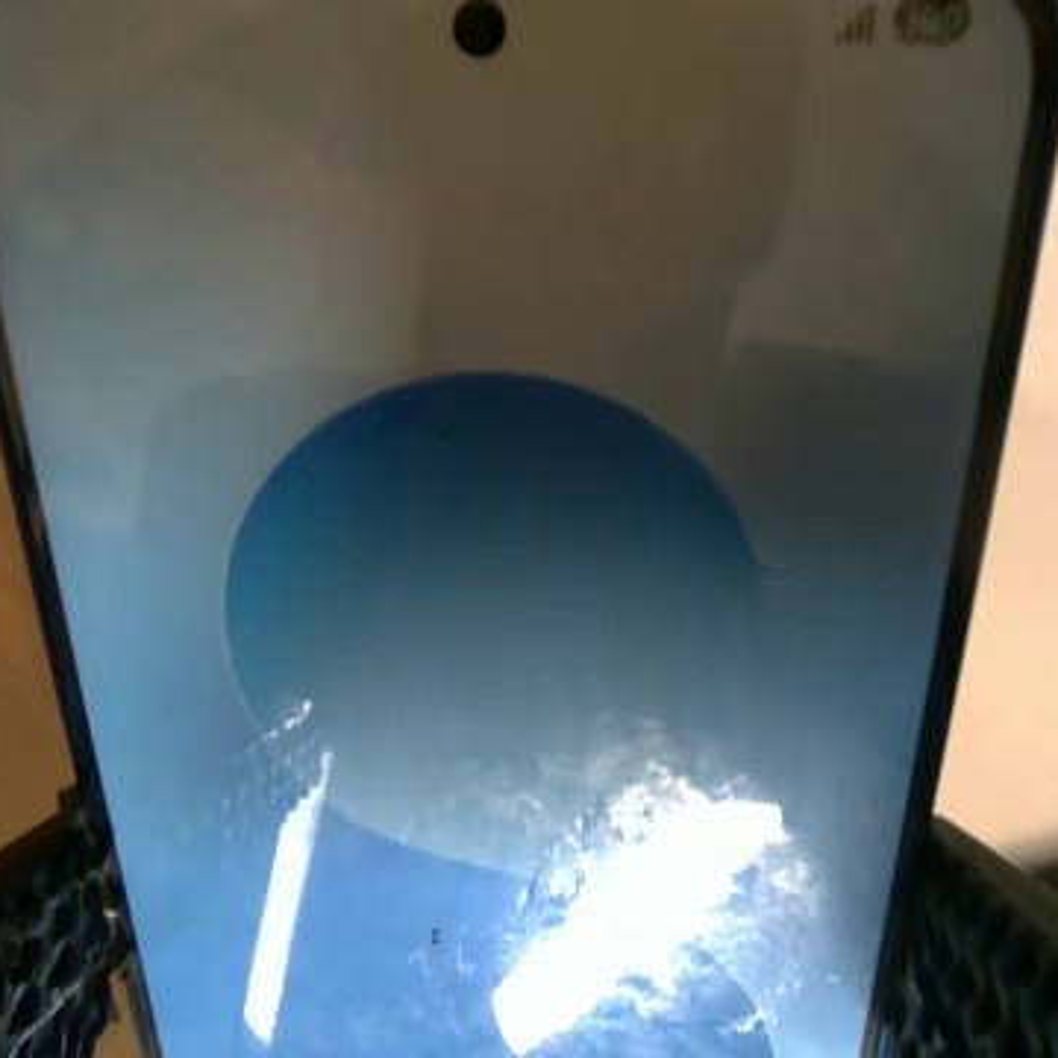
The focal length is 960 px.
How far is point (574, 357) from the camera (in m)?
0.073
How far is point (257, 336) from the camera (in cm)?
7.3
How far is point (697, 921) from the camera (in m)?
0.088
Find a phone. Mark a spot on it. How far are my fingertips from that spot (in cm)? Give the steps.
Where the fingertips would meet: at (501, 868), depth ~ 9.5 cm
Phone: at (498, 295), depth ~ 7.1 cm
Forward = object depth - fingertip depth = 7.1 - 9.5 = -2.4 cm
Right of the fingertips ~ 0.0 cm
Down from the fingertips ~ -5.1 cm
Distance = sqrt(forward**2 + right**2 + down**2) = sqrt((-2.4)**2 + 0.0**2 + (-5.1)**2) = 5.6 cm
